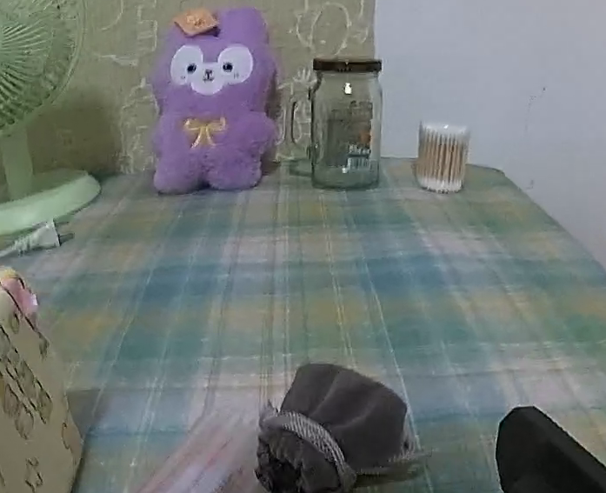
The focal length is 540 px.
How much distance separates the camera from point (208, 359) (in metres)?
0.30

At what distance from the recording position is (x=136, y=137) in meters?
0.67

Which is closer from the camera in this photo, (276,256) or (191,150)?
(276,256)

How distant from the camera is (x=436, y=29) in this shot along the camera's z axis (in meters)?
0.62

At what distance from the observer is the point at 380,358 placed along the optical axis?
0.965ft

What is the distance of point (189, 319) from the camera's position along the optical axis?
0.34 meters

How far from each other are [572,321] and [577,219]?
464 mm

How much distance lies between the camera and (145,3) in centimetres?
60.2

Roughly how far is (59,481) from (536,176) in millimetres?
691

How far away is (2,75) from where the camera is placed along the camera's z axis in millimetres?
437

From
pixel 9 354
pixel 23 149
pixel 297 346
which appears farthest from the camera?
pixel 23 149

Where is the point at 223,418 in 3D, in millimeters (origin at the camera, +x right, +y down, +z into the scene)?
(-40, 82, 249)

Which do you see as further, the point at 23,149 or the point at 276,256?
the point at 23,149

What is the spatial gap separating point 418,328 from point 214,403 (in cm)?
13.5

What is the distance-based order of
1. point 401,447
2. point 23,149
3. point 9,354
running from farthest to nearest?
point 23,149
point 401,447
point 9,354

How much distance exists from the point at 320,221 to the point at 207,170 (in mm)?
160

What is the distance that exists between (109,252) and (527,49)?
1.829 ft

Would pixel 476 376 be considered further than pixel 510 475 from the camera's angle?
Yes

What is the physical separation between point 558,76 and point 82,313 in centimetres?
63.6

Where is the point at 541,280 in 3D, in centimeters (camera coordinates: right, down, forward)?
(18.2, 2.1, 38.3)

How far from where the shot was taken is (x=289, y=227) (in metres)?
0.48

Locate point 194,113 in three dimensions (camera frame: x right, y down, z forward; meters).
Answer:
(-0.117, -0.146, 0.560)

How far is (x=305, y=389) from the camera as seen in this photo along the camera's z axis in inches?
8.40
